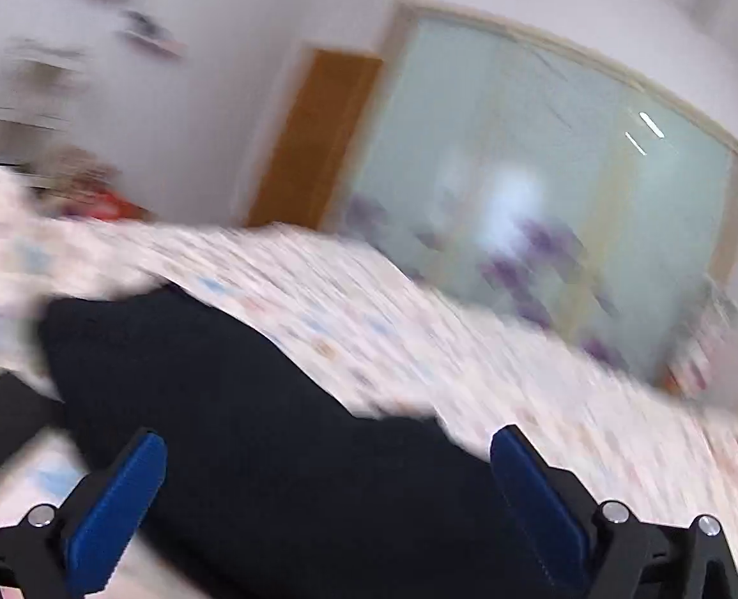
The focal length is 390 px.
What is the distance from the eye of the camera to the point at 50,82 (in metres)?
1.152

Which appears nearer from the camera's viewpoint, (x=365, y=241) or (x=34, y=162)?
(x=34, y=162)

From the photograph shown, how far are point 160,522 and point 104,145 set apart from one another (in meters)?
2.514

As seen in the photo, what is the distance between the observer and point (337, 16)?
302.5 cm

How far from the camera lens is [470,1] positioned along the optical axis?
7.004ft

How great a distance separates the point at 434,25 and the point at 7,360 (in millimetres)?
2979

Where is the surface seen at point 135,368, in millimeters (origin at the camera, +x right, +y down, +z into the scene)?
(-168, 48, 245)

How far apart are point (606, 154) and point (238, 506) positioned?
8.569 feet

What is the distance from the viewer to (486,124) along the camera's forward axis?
7.336ft

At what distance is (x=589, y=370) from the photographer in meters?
1.104

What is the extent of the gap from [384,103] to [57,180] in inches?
81.01

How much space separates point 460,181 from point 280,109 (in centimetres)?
202.3

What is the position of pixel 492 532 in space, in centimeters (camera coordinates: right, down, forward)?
(9.4, 16.5, 23.6)

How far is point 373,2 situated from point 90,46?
2.542m

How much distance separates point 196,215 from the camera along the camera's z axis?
9.782 ft

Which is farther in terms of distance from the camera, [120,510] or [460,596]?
[460,596]

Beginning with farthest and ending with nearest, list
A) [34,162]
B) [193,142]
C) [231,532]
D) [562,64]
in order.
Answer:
[193,142]
[562,64]
[34,162]
[231,532]

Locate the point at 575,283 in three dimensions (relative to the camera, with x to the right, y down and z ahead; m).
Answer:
(1.251, -0.113, 2.141)

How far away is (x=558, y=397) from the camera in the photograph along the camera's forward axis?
2.311ft

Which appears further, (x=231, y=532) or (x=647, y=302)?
(x=647, y=302)

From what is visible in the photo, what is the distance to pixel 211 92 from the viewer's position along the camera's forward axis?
8.168ft

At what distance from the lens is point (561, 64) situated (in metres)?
2.031

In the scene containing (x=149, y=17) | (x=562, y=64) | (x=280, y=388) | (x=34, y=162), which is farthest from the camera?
(x=562, y=64)
